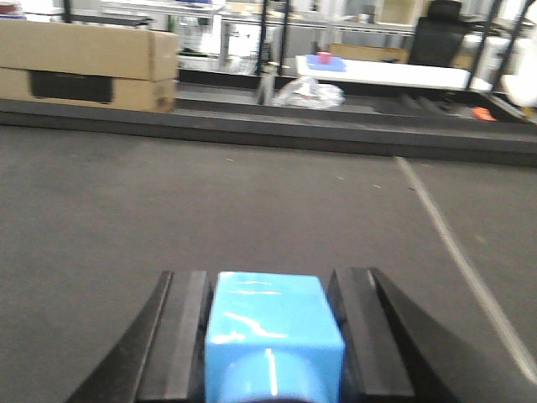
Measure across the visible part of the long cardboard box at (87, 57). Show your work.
Actual span ≈ 25.2 cm
Endpoints: (84, 105), (90, 25)
Span in the image = √((90 - 84)² + (105 - 25)²) = 80 px
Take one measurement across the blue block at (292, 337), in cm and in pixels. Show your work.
Actual span ≈ 2.8 cm
Endpoints: (205, 337), (342, 337)
Span in the image = 342 - 205 = 137 px
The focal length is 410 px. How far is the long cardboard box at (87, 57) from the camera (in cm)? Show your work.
Depth = focal length · actual span / span in the image = 410 · 25.2 / 80 = 129.2 cm
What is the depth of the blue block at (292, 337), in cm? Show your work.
Depth = focal length · actual span / span in the image = 410 · 2.8 / 137 = 8.4 cm
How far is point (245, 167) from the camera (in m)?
1.03
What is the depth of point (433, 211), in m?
0.94
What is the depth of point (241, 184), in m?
0.95
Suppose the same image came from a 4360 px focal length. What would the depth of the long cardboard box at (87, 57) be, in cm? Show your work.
Depth = focal length · actual span / span in the image = 4360 · 25.2 / 80 = 1373.4 cm
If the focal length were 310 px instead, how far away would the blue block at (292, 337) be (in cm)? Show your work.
Depth = focal length · actual span / span in the image = 310 · 2.8 / 137 = 6.3 cm
